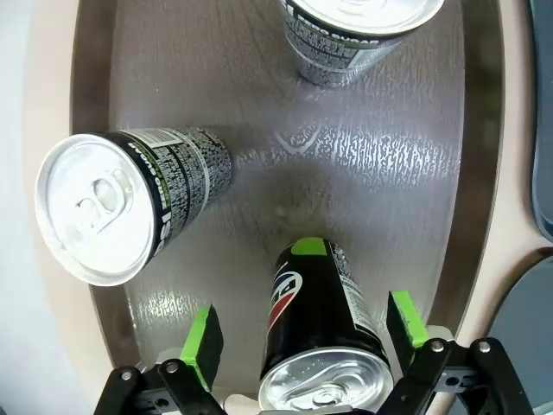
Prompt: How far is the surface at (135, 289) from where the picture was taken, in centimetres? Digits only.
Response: 23.8

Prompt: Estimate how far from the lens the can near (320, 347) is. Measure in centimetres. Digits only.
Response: 10.0

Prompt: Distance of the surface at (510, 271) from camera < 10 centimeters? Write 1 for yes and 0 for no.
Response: 0

